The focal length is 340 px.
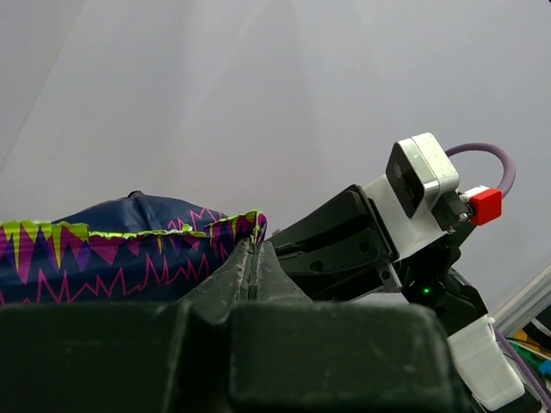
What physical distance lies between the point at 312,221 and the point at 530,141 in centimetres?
59.5

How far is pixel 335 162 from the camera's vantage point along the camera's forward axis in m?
0.634

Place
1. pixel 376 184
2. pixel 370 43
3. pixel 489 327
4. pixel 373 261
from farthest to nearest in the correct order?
pixel 370 43, pixel 489 327, pixel 376 184, pixel 373 261

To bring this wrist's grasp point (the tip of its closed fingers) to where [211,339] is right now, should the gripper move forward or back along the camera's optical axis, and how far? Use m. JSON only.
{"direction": "back", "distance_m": 0.104}

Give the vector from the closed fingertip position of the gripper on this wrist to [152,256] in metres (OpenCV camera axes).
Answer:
(-0.049, 0.005, 0.007)

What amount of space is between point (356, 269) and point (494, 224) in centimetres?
59.9

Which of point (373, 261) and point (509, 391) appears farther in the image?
point (509, 391)

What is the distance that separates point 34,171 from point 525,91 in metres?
0.923

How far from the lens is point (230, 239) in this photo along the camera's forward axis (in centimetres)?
16.7

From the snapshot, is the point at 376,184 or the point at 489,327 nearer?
the point at 376,184

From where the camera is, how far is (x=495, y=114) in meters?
0.596

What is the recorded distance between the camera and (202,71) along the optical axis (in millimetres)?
594

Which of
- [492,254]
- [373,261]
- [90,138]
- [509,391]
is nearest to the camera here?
[373,261]

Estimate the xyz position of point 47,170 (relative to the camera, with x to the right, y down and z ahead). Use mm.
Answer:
(-436, -77, 660)

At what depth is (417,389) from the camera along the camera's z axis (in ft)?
0.095

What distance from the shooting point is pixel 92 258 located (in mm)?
150

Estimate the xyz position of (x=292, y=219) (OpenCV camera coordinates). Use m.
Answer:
(0.046, 0.020, 0.674)

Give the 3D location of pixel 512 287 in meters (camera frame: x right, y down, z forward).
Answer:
(0.524, 0.168, 0.719)

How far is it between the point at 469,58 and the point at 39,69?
744 mm

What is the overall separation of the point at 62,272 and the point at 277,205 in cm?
53.3

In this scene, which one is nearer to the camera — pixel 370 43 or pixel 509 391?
pixel 509 391

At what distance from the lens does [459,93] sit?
0.586m

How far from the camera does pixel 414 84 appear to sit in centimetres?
58.4

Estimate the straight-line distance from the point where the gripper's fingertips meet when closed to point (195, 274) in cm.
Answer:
3.7

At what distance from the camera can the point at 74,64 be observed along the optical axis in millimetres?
599

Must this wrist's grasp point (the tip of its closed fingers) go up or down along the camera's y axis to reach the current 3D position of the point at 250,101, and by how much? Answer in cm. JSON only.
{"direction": "up", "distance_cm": 21.0}

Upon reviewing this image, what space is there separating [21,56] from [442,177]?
2.127 ft
